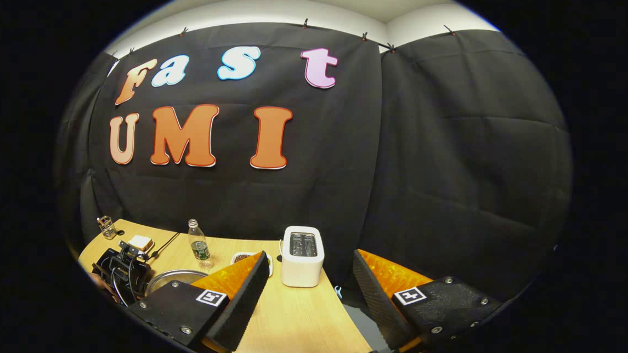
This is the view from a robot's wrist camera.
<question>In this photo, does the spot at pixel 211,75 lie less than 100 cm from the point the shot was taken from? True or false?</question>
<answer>True.</answer>
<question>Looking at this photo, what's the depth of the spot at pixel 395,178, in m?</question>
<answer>0.721 m.</answer>
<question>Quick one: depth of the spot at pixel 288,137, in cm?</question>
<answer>70.9 cm.</answer>
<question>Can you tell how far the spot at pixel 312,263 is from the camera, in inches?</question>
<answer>15.2 in.</answer>
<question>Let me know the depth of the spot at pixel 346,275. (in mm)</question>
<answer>903 mm.</answer>
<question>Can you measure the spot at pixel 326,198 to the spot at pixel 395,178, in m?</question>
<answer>0.327 m.</answer>
